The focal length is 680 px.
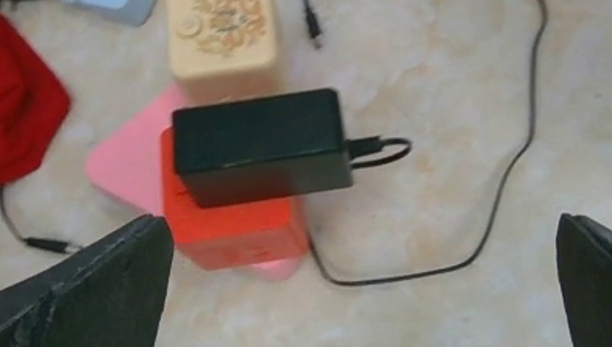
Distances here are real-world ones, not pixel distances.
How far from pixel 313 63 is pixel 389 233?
0.123m

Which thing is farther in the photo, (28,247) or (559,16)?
(28,247)

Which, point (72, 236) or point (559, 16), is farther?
point (72, 236)

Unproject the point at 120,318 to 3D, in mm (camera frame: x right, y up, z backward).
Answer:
(-32, -25, -122)

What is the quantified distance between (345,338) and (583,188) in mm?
151

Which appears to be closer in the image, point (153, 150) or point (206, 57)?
point (206, 57)

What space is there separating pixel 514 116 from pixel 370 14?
0.116m

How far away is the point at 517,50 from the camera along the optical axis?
0.385 metres

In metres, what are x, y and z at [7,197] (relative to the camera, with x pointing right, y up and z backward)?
(-0.203, -0.016, -0.480)

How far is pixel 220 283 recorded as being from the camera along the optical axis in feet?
1.327

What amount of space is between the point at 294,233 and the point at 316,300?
0.070 metres

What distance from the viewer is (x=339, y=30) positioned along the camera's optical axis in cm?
43.1

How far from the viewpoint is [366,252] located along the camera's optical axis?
38.0cm

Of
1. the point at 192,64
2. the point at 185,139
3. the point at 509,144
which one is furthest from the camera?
the point at 509,144

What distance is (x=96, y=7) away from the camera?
479 millimetres

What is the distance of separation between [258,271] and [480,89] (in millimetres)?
163

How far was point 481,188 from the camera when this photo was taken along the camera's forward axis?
368 mm

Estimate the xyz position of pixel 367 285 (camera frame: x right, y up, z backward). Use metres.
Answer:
(0.035, -0.061, -0.374)

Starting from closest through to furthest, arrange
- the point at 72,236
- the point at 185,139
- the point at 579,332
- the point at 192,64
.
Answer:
the point at 579,332
the point at 185,139
the point at 192,64
the point at 72,236

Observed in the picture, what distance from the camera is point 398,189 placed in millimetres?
385

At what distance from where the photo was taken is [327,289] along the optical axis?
38.2 centimetres

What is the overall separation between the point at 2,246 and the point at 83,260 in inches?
15.30

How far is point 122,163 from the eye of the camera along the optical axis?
39.7 cm
